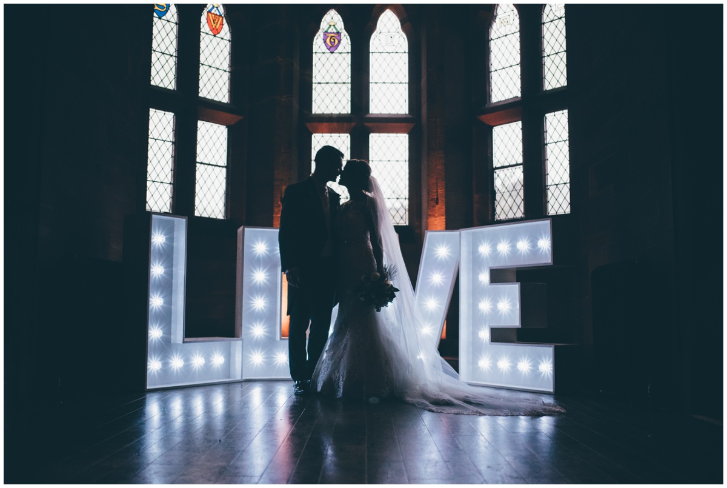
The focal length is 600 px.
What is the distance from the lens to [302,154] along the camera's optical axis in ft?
29.0

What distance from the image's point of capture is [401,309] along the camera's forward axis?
189 inches

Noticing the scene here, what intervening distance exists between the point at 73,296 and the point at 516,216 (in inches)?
232

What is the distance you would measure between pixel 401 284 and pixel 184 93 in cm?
499

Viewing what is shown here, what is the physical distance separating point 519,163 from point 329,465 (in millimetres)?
6818

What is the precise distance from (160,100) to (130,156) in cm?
219

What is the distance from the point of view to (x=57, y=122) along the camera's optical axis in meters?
4.68

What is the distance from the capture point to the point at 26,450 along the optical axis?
258cm

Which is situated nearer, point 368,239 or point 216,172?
point 368,239

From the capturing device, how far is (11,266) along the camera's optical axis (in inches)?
159

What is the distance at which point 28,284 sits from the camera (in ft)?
13.6

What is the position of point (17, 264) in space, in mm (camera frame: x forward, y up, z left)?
(4117, -138, 2392)

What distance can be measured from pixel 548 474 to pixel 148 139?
271 inches

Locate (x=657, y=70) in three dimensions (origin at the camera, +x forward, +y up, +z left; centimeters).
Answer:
(439, 128, -216)

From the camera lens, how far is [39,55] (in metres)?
4.39

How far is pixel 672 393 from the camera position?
4.06 m

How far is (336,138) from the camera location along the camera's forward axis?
895cm

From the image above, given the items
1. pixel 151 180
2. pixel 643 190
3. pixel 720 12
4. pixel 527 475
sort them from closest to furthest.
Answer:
1. pixel 527 475
2. pixel 720 12
3. pixel 643 190
4. pixel 151 180

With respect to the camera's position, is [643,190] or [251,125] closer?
[643,190]

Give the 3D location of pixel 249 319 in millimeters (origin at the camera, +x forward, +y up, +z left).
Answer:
(5520, -701, 1058)

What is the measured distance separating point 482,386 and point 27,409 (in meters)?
3.52

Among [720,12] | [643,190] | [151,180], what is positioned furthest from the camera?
[151,180]

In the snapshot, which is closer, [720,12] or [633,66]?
[720,12]
